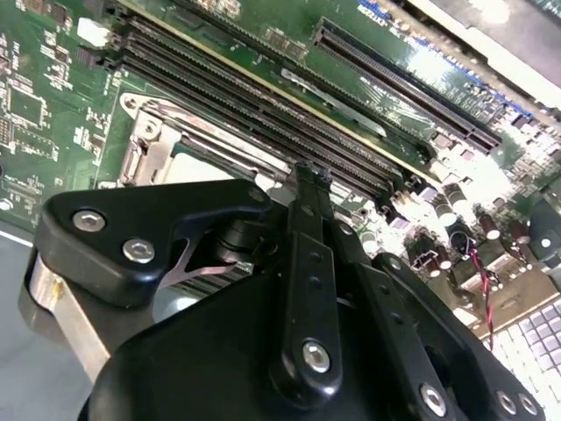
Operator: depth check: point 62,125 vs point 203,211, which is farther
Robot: point 62,125
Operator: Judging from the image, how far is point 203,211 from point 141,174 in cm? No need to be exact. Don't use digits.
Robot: ten centimetres
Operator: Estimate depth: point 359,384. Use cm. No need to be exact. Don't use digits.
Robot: seven centimetres
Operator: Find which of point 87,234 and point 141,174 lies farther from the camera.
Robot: point 141,174
